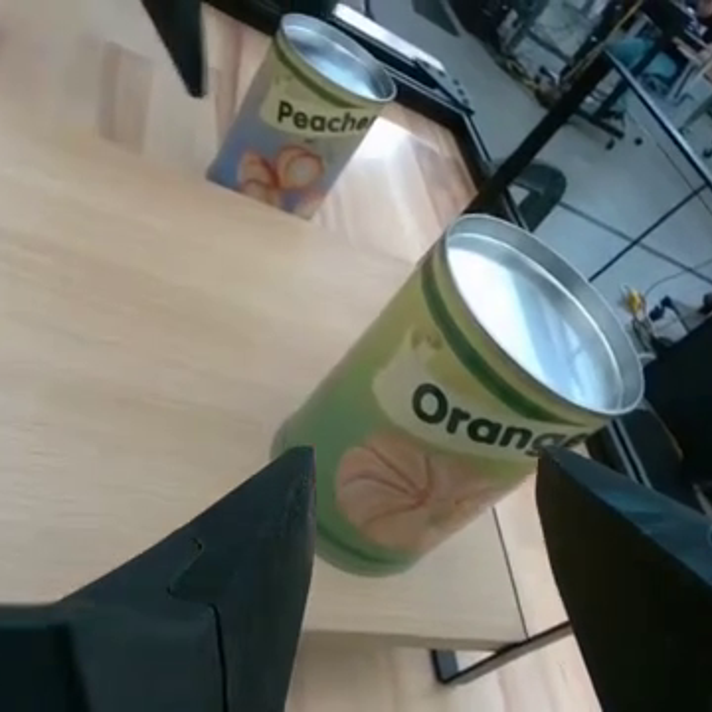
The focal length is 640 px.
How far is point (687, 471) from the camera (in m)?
2.136
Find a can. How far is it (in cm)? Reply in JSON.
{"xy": [491, 368], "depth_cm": 15.0}
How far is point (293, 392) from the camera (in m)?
0.246
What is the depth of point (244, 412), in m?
0.227
